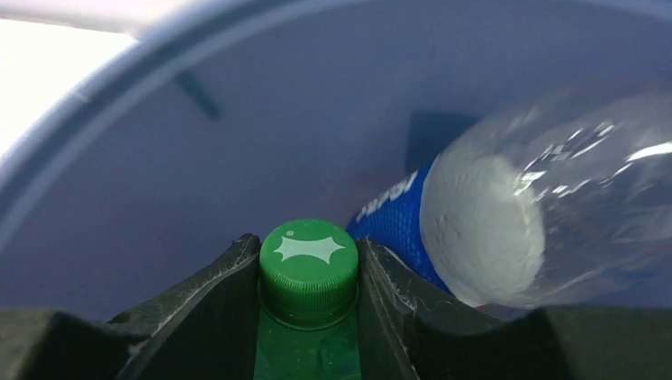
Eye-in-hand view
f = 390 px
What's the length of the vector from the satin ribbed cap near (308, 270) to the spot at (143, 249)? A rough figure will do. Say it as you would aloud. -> Six centimetres.
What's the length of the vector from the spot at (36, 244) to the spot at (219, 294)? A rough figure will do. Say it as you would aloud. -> Six centimetres.
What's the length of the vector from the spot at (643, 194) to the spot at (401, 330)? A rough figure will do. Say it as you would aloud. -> Nine centimetres.
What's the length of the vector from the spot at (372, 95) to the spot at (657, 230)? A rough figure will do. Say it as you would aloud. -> Nine centimetres.
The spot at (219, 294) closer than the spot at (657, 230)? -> Yes.
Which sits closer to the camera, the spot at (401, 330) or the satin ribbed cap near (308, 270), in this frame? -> The spot at (401, 330).
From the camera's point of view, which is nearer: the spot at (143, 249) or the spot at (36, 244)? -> The spot at (36, 244).
